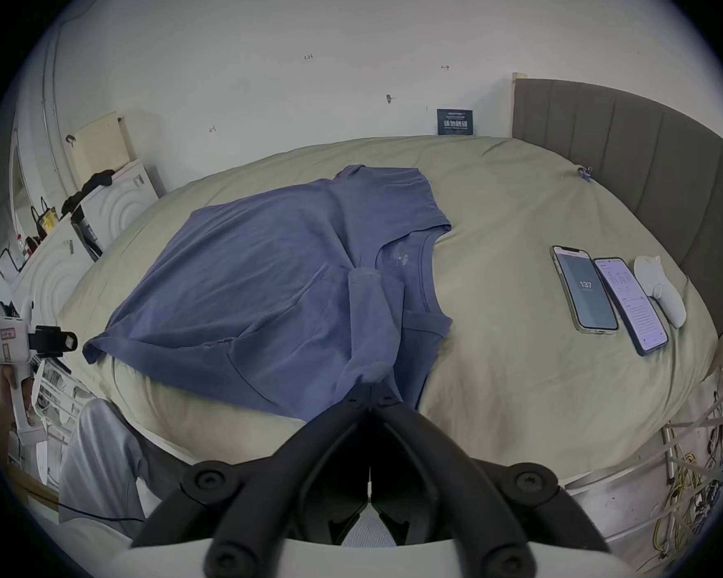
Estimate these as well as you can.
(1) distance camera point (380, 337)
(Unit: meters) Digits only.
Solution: 0.171
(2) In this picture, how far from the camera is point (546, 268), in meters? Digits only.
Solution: 0.243
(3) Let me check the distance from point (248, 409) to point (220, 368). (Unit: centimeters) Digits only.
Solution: 4.9
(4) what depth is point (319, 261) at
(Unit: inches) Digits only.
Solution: 11.2
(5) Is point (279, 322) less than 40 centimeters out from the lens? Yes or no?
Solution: Yes.
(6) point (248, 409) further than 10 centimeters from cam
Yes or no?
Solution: Yes.
